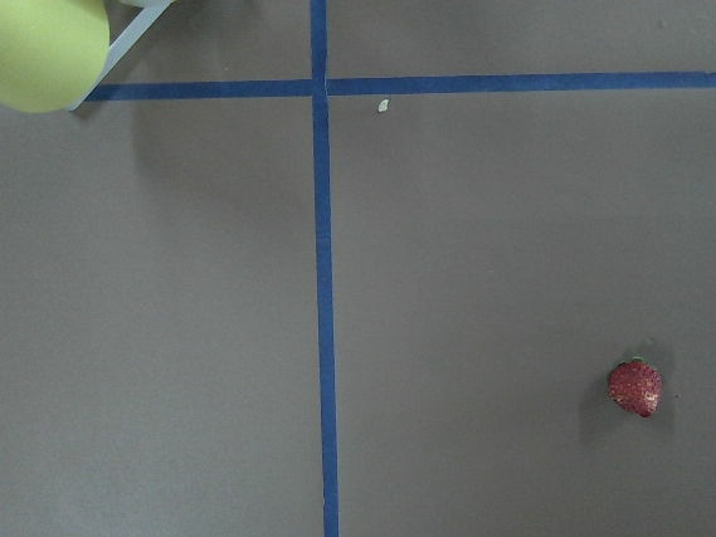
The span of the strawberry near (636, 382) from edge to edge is 3.1 centimetres.
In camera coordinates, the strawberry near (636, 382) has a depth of 34.4 centimetres.
